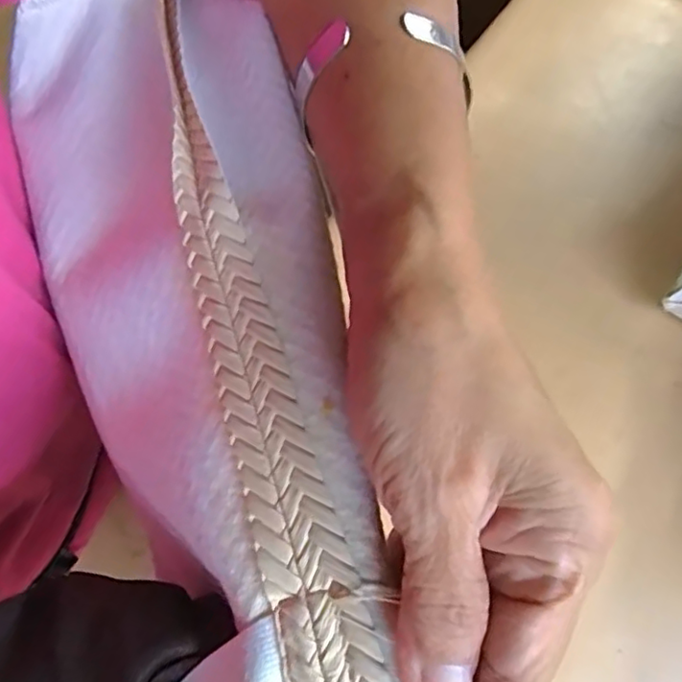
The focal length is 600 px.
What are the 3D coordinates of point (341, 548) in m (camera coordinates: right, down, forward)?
(0.000, 0.050, 0.143)

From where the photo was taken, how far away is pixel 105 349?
203 mm

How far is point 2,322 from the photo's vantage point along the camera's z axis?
0.20 m

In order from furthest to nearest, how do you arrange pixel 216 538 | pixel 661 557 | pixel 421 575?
pixel 661 557, pixel 216 538, pixel 421 575

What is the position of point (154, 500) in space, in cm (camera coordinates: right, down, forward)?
(-5.5, 4.8, 17.7)

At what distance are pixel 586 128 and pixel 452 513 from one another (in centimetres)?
51.8

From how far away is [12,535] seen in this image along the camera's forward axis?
0.25 m

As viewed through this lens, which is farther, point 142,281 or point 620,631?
point 620,631

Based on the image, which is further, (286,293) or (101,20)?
(101,20)

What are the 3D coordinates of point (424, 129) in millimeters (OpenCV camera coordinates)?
(22, -55, 161)

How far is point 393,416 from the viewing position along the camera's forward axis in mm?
127

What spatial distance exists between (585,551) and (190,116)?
0.17 metres

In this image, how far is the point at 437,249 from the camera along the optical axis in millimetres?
144

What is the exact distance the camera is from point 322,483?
149 millimetres

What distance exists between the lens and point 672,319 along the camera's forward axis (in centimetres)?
42.5

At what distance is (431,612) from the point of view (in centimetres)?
12.4

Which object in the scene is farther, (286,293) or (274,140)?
(274,140)

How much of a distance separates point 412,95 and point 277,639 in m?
0.14

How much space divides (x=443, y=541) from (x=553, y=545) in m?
0.02

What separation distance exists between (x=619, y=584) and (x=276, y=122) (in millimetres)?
311

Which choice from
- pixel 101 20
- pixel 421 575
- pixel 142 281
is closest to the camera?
pixel 421 575

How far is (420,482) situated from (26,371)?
0.16 meters

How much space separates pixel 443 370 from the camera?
0.423 ft
